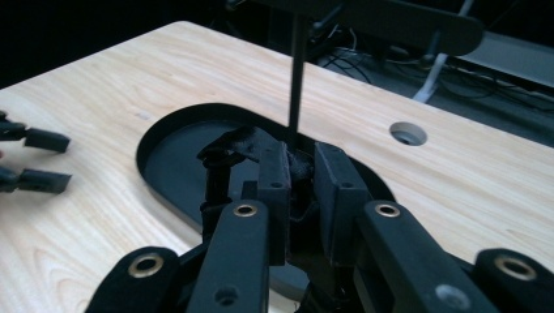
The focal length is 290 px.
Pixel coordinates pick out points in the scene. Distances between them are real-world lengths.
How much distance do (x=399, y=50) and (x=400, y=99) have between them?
174.4cm

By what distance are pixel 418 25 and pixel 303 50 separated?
0.092 meters

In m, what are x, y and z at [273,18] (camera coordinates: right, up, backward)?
(-0.015, 0.753, -1.548)

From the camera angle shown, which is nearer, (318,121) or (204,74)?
(318,121)

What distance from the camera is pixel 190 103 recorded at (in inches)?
16.69

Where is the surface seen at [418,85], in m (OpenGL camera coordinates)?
(0.836, 0.417, -1.661)

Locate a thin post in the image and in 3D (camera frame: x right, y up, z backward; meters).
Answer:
(297, 72), at (0.019, 0.077, -0.258)

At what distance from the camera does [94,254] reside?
0.845ft

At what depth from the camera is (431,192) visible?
0.315 metres

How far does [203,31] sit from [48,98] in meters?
0.309

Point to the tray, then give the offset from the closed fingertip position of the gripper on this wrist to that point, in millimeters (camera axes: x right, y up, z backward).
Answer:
[166, 171], offset (-135, -11, -214)

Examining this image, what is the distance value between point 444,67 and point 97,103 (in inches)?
76.86

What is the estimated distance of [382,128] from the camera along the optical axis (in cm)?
39.0

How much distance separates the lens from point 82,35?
39.05 inches

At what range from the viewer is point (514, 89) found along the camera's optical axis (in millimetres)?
1623

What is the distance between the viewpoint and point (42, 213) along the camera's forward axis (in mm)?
288

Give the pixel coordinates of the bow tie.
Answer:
[225,149]

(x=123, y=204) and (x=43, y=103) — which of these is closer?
(x=123, y=204)

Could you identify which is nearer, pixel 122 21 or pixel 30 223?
pixel 30 223

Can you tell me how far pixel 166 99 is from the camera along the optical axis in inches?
16.92
